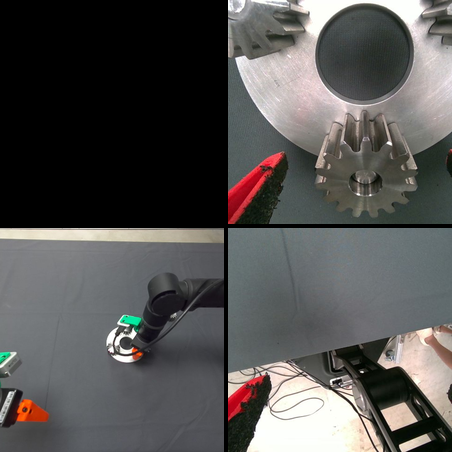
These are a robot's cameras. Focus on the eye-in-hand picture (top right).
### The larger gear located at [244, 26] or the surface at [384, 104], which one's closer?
the larger gear located at [244, 26]

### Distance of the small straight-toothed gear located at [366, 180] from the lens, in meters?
0.094 meters

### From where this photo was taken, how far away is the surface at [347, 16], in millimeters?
88 millimeters

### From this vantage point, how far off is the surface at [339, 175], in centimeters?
8.7 centimeters

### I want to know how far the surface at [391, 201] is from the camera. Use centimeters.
9.1 centimeters

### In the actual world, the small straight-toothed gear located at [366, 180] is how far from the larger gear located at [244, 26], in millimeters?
86 millimeters

